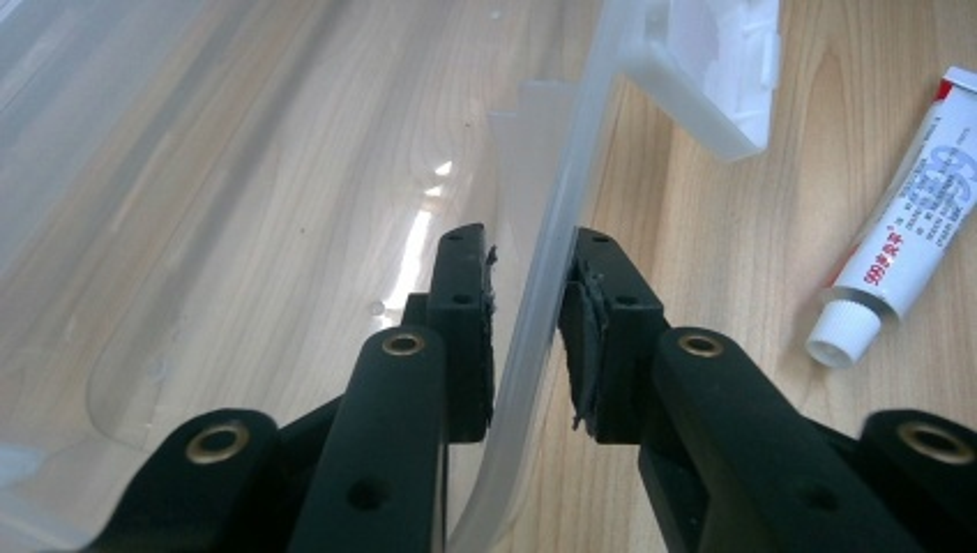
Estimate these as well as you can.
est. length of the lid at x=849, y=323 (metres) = 0.02
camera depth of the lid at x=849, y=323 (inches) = 6
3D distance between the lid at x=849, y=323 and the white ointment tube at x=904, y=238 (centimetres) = 3
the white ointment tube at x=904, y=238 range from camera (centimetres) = 15
